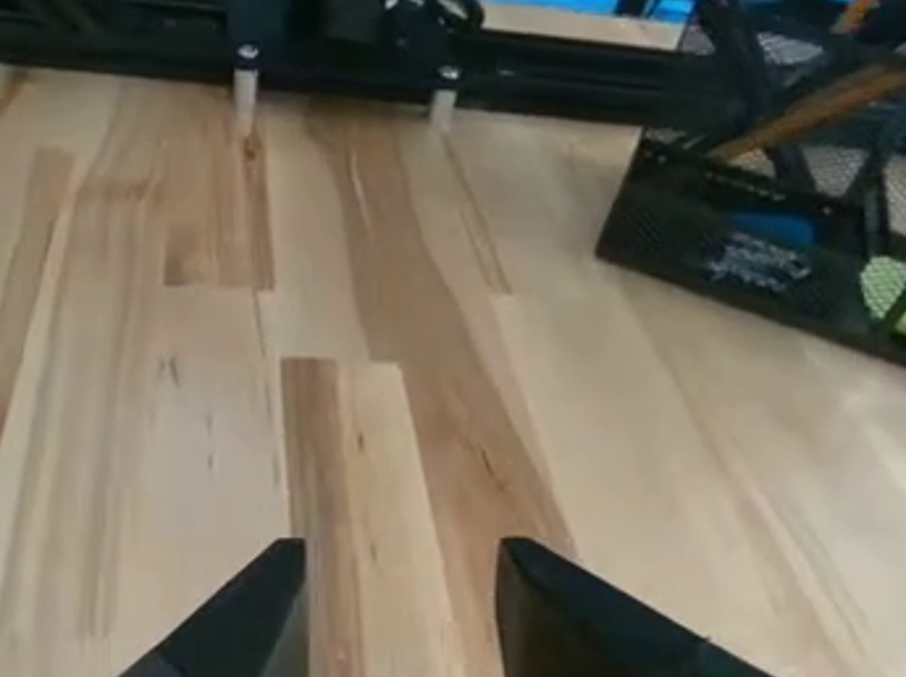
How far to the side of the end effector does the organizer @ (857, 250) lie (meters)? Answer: 0.212 meters to the right
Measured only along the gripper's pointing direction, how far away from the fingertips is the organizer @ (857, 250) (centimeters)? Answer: ~27.2 centimeters
